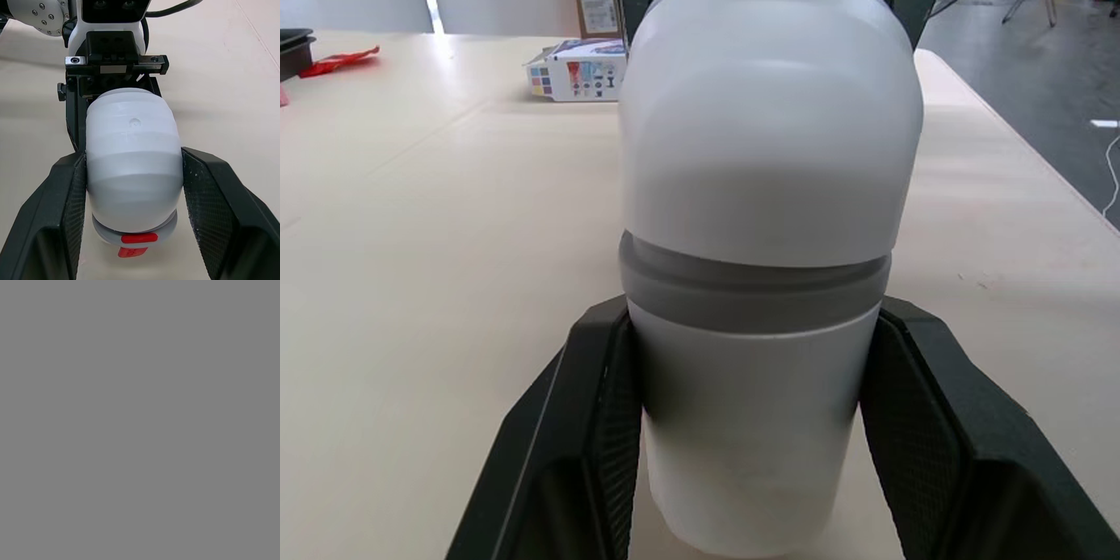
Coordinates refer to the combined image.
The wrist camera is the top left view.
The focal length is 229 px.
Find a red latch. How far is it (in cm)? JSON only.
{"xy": [135, 238], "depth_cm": 9.4}
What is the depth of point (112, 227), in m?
0.09
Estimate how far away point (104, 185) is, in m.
0.09
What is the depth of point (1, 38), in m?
0.36
